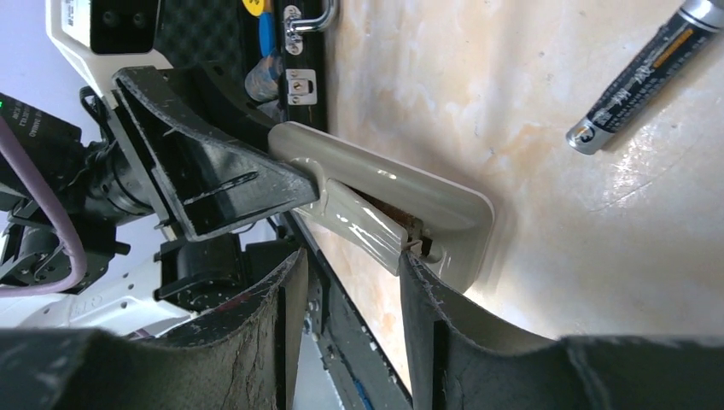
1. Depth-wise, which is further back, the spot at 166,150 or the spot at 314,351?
the spot at 314,351
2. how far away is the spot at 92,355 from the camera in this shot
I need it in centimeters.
approximately 3.3 cm
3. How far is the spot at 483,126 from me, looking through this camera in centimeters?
approximately 15.3 cm
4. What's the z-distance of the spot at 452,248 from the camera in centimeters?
approximately 15.5 cm
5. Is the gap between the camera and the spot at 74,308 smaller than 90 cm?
yes
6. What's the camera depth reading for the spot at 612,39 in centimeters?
approximately 10.2 cm
